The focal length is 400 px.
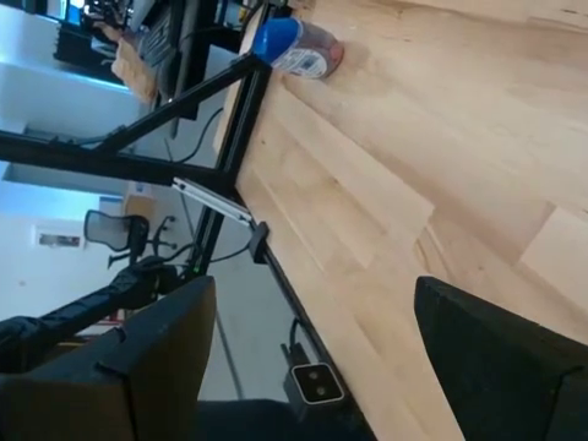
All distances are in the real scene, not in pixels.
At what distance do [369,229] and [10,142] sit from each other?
514 mm

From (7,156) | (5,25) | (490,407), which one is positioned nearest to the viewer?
(490,407)

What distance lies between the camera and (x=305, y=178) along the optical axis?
1.663ft

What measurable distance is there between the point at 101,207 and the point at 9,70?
1783mm

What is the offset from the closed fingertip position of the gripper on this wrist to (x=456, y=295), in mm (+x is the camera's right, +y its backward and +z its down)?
(30, 18, -2)

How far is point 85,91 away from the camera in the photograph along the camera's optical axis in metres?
4.523

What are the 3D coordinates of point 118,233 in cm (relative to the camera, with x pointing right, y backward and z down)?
(-186.8, -415.9, 13.7)

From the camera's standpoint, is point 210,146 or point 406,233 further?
point 210,146

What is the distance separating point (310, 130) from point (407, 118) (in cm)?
16.8

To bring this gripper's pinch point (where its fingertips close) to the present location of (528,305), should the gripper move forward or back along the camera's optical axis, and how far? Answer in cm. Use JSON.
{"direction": "forward", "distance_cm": 14.2}

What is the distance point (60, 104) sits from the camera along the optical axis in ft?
14.616

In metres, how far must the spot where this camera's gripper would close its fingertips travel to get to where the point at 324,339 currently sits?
0.343

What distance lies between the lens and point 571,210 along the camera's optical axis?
236 millimetres

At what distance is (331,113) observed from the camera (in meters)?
0.473

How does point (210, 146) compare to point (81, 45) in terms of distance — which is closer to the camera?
point (210, 146)

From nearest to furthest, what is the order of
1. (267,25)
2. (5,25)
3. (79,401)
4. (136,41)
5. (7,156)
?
(79,401), (267,25), (7,156), (136,41), (5,25)

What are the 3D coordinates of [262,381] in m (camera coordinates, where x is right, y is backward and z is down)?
(-0.181, -2.275, 0.928)

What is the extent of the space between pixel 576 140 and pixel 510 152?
4.0 cm

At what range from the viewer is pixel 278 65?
45.9 centimetres

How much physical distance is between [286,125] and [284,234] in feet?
0.521

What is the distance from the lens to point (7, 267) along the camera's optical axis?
15.054ft

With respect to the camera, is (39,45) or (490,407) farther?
(39,45)

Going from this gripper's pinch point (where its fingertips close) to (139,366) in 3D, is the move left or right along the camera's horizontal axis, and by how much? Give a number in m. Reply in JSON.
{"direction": "left", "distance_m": 0.032}

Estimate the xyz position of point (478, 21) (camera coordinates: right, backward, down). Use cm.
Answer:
(14.2, -30.8, -15.3)

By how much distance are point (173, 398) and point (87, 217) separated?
458.8 cm

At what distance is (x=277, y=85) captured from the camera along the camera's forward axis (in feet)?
2.009

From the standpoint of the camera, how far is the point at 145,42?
3.987 ft
